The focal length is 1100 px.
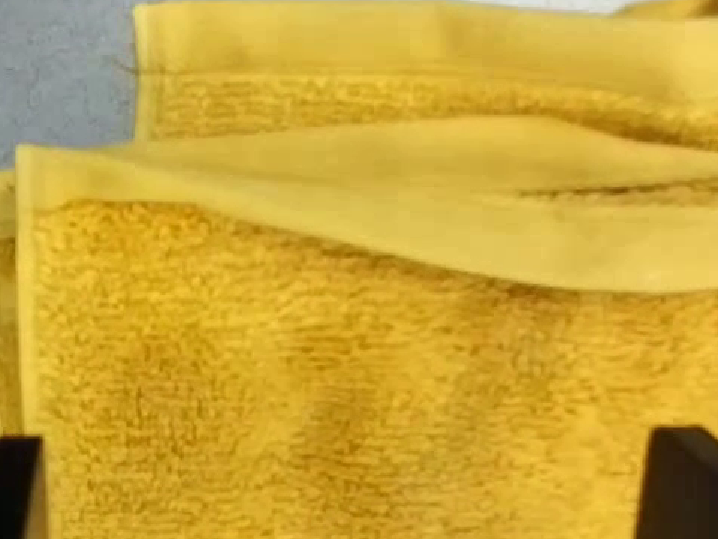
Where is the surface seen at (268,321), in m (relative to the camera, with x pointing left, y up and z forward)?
(0.018, -0.010, 0.216)

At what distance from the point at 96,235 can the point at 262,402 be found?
0.05m

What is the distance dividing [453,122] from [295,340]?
0.05 m

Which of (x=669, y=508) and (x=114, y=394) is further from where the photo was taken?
(x=114, y=394)

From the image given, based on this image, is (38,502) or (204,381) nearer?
(38,502)

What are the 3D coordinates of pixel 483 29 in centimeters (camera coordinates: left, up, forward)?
(-2.3, 4.6, 22.3)

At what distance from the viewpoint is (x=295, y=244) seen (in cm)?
21.6

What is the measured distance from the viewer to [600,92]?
0.22 meters

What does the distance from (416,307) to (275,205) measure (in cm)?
3.8

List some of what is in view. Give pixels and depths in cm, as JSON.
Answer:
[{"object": "towel", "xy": [400, 357], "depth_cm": 22.3}]

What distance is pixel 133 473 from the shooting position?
212mm

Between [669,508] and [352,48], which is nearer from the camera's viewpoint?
[669,508]

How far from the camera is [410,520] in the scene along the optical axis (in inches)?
8.98

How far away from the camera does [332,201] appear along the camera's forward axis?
207mm

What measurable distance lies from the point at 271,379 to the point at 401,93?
0.202 ft

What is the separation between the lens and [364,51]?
223mm

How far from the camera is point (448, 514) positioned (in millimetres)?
229

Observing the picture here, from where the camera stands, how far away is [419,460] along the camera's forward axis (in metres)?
0.23
